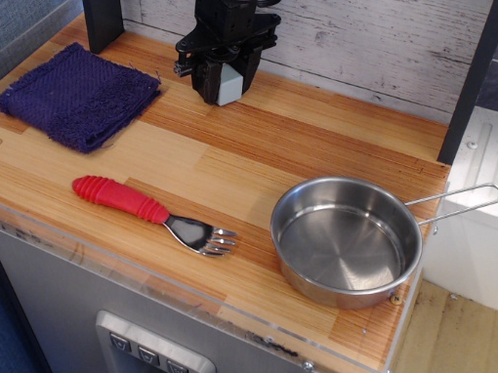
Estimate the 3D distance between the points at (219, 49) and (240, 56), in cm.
2.3
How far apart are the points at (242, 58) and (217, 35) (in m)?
0.046
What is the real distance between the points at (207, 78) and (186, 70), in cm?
2.0
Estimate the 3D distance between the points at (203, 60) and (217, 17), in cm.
3.6
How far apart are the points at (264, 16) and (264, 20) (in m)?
0.007
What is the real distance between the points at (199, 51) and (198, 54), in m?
0.003
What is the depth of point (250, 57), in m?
0.512
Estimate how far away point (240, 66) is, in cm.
53.0
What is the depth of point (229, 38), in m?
0.478
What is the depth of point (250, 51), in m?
0.508
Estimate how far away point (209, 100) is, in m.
0.518
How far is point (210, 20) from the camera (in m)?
0.483
